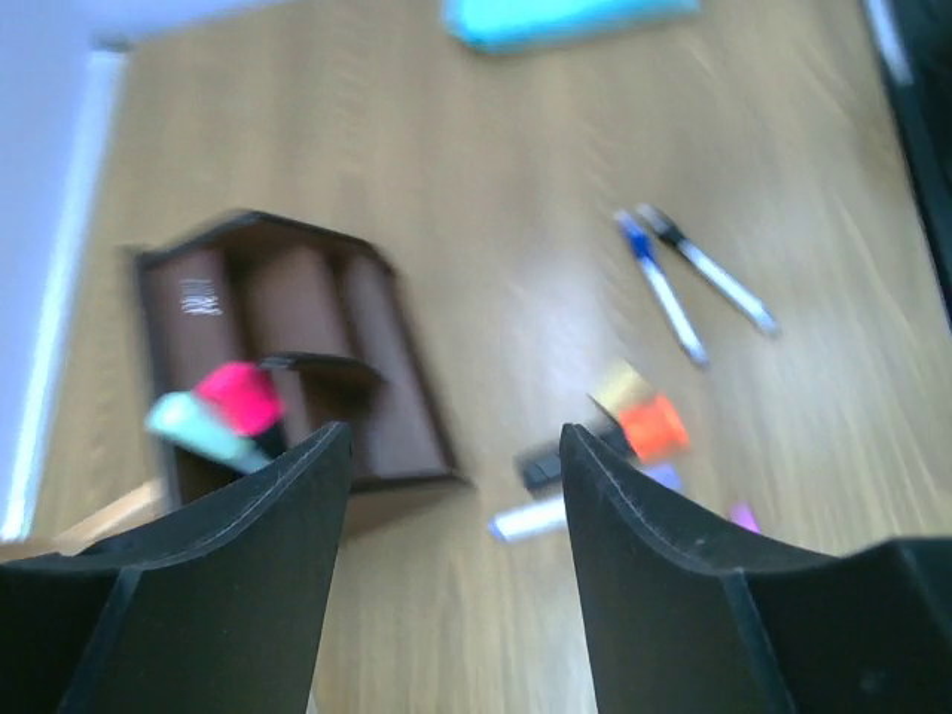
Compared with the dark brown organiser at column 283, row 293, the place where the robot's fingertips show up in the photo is lower.
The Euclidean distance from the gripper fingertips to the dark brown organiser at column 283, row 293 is 10.5 inches.
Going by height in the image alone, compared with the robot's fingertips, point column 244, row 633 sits lower.
